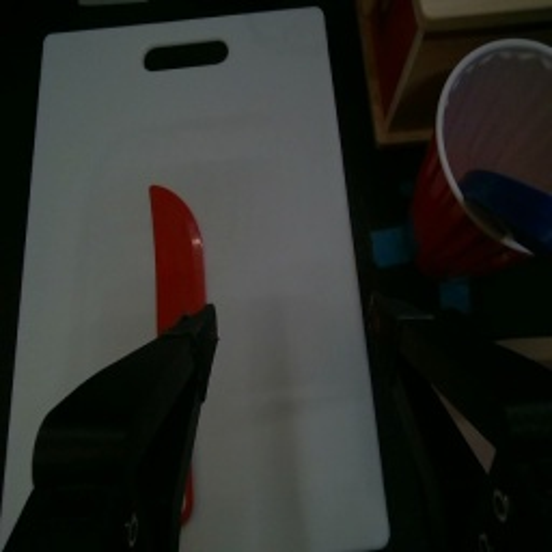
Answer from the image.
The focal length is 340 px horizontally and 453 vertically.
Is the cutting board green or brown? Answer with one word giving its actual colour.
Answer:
White
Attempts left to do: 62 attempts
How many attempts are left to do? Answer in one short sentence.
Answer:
There are 62 attempts left to do.
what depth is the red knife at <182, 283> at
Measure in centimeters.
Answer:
approx. 26.2 cm
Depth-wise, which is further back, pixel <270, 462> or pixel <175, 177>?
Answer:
pixel <175, 177>
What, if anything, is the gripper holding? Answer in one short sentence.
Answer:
The gripper is open and does not appear to be holding anything.
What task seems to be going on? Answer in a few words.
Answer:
Probably picking up the red knife
